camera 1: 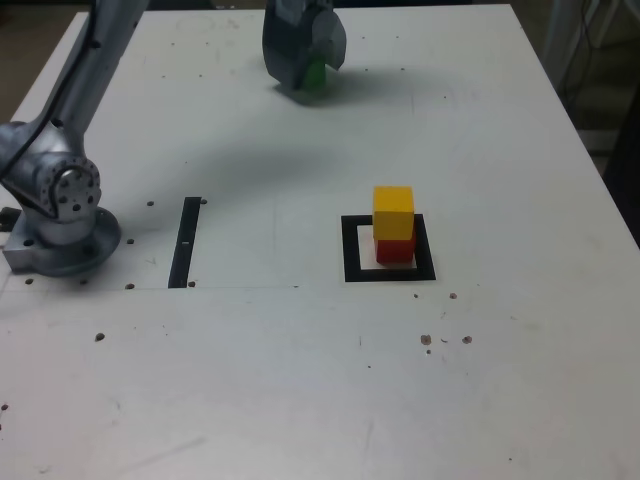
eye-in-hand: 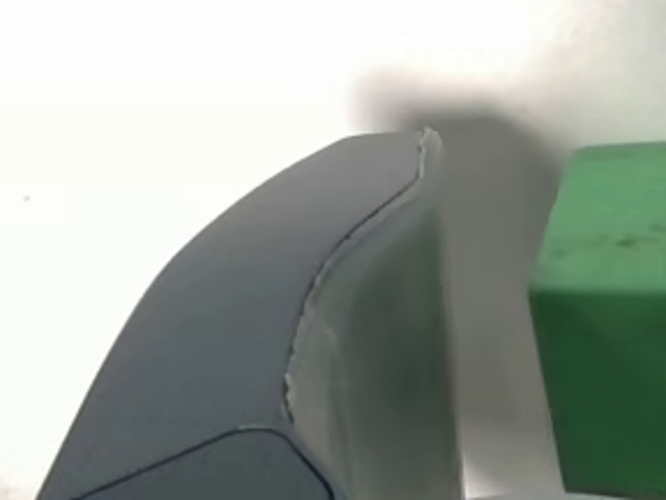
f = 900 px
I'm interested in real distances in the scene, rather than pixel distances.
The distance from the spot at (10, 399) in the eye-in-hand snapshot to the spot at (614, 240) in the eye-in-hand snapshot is 175 millimeters.
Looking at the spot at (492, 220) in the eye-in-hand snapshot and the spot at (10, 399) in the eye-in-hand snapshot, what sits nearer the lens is the spot at (492, 220) in the eye-in-hand snapshot.
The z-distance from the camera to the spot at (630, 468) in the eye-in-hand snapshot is 124 millimeters.
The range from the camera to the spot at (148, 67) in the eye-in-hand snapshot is 167 millimeters.
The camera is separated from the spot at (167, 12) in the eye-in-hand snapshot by 159 millimeters.
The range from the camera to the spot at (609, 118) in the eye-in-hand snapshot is 139 millimeters.
